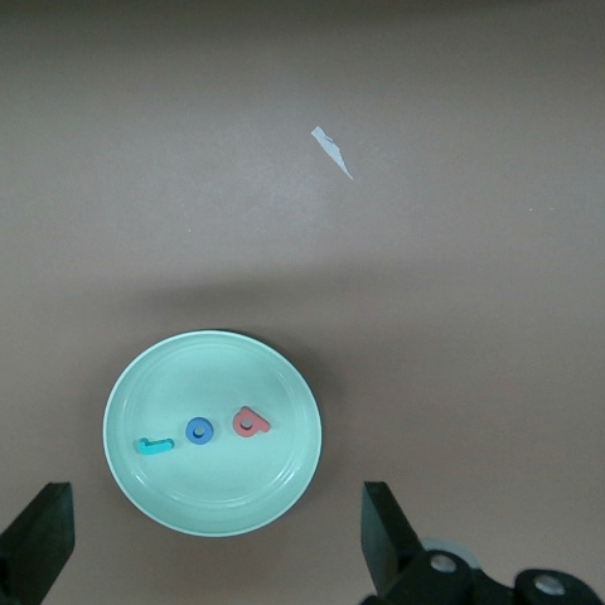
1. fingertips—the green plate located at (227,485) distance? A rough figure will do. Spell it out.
Thirty-three centimetres
